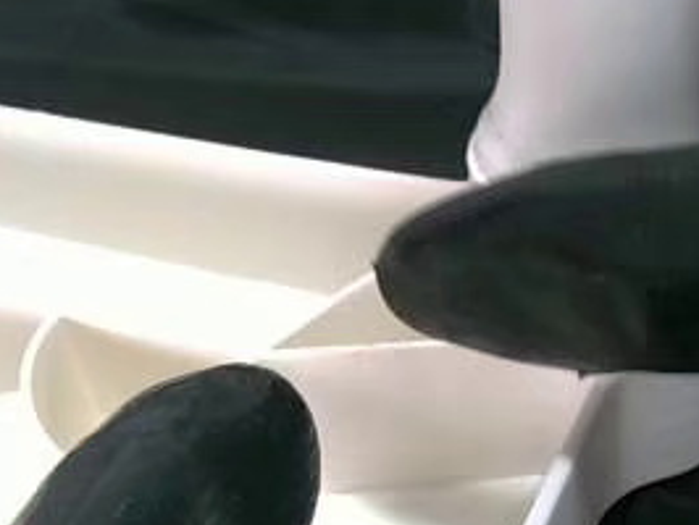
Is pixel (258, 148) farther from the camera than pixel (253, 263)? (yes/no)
yes
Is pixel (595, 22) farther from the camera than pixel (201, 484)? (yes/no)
yes
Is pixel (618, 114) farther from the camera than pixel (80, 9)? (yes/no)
no
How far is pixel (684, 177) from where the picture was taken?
0.115 m
